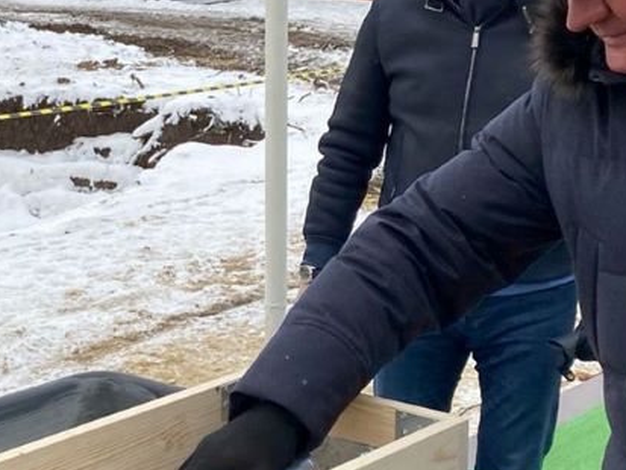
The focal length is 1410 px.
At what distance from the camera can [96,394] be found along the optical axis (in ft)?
7.43

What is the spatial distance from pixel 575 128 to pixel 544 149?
0.22 feet

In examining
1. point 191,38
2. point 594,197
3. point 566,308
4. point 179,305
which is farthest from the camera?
point 191,38

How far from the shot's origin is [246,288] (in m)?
6.94

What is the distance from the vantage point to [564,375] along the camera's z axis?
316 centimetres

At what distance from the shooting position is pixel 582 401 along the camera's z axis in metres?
5.23

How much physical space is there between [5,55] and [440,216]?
518 inches

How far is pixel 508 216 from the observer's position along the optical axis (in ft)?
5.72

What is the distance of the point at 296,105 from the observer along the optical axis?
11.7 meters

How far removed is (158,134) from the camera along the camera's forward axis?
37.6 ft

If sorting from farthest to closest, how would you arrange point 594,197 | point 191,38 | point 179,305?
point 191,38 → point 179,305 → point 594,197

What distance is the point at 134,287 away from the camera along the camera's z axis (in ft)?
22.8

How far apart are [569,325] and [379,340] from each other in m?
1.50

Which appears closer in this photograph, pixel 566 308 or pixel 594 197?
pixel 594 197

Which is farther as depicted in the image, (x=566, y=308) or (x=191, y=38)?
(x=191, y=38)

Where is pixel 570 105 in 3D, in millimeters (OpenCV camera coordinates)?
(288, -145, 1625)

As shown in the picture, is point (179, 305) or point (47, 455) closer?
point (47, 455)

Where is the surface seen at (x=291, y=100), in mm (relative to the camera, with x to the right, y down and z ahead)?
(-179, -1078, 11470)

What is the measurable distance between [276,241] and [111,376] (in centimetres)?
238

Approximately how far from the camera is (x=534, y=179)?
1.73m

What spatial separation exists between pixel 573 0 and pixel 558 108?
20 centimetres

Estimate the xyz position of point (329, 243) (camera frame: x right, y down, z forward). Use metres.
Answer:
(0.04, 0.02, 3.37)

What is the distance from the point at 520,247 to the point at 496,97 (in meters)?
1.25
